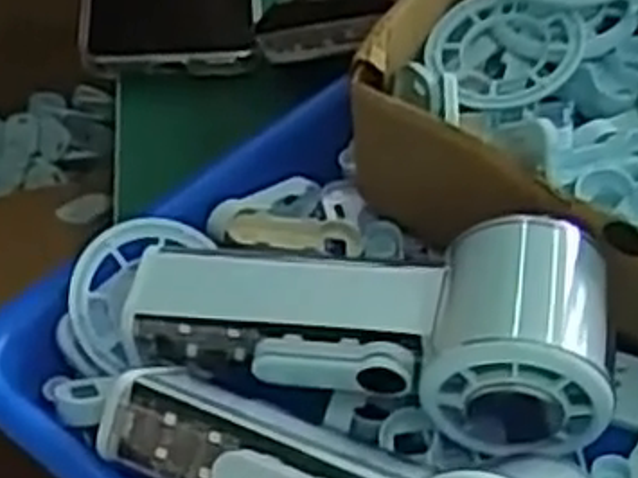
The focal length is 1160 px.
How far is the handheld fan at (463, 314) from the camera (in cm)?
36.0
